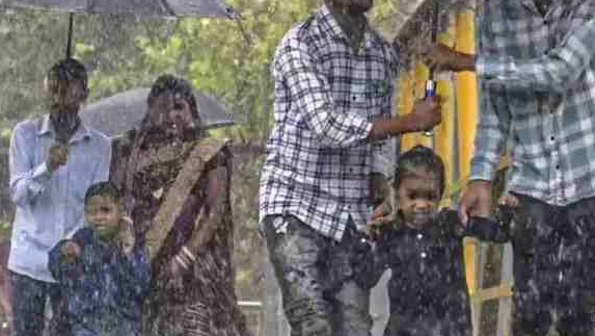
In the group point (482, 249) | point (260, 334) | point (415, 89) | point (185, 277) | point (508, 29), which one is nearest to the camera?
point (508, 29)

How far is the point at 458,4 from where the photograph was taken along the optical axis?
1035 inches

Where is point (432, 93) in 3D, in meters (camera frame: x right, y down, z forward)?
(0.40, -0.22, 14.77)

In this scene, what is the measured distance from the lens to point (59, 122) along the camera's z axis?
65.4 ft

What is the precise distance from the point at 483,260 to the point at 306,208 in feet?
33.1

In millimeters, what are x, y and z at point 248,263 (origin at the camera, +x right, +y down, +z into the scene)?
(-493, 964, 50532)

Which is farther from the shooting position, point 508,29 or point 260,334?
point 260,334

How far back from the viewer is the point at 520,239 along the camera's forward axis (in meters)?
15.0

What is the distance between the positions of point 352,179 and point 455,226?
36 cm

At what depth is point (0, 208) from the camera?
3314 cm

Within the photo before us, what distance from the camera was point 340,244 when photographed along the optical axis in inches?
605

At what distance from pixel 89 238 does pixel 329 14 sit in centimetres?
379

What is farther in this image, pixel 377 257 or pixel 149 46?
pixel 149 46

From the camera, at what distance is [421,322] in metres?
15.9

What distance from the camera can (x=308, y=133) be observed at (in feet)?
50.2

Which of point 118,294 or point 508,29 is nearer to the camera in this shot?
point 508,29

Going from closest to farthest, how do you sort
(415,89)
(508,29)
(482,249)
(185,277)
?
(508,29) < (185,277) < (482,249) < (415,89)

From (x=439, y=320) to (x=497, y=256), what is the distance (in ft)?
29.3

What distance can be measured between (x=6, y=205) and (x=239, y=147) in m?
3.94

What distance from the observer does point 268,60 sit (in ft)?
145

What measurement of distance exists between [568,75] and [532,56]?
399 millimetres

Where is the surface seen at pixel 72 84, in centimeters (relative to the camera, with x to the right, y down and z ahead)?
(-89, -33, 1974)

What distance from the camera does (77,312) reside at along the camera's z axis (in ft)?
63.1
